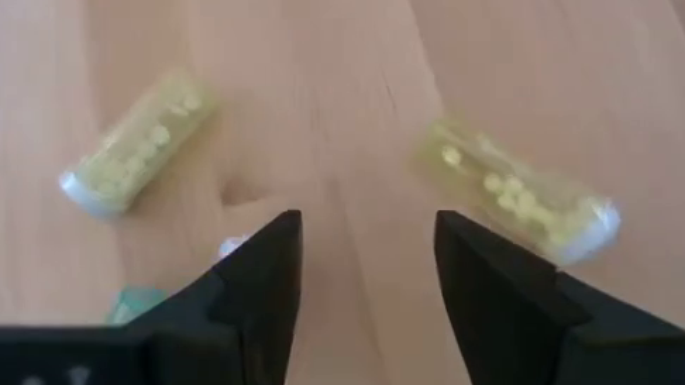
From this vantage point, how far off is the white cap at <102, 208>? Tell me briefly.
The range from the camera to the white cap at <102, 208> is 0.185 m.
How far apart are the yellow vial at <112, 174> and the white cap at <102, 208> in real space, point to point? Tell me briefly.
Going straight from the yellow vial at <112, 174> to the white cap at <102, 208> covers 0.014 m.
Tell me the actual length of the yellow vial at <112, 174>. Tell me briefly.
Lengthwise, the yellow vial at <112, 174> comes in at around 0.067 m.
